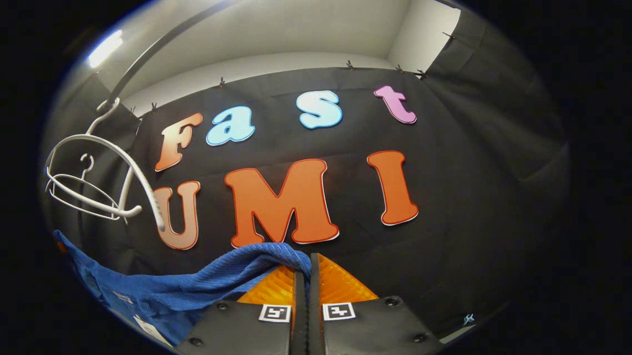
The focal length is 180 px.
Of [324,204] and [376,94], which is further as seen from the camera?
[376,94]

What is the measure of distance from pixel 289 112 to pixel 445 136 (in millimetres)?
756

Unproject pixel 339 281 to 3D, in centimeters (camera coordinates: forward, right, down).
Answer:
(9.4, 1.6, 7.4)

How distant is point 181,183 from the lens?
599 mm

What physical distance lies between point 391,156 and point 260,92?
2.280 ft

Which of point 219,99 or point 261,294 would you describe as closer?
point 261,294

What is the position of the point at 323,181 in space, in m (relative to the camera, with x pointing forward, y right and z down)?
(0.601, 0.026, 0.015)

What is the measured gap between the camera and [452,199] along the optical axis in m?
0.586

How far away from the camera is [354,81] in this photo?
78.8cm

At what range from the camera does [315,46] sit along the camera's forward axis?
1.477 meters

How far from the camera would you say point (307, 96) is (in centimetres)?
73.8

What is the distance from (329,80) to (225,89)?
0.571 m

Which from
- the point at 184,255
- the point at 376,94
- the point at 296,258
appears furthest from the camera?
the point at 376,94

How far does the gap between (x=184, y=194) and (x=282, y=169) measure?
1.422 ft

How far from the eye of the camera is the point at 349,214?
1.859ft

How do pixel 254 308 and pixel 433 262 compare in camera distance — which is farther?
pixel 433 262

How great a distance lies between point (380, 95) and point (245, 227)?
879 millimetres

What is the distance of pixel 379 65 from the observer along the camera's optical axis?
5.127 ft

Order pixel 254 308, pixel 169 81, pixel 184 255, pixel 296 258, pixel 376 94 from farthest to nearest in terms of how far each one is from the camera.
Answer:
pixel 169 81
pixel 376 94
pixel 184 255
pixel 296 258
pixel 254 308

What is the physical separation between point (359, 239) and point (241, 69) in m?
1.847

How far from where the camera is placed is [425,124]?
2.303ft

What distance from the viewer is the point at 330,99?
0.731m

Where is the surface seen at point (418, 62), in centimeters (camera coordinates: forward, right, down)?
(116.1, 102.5, -125.4)
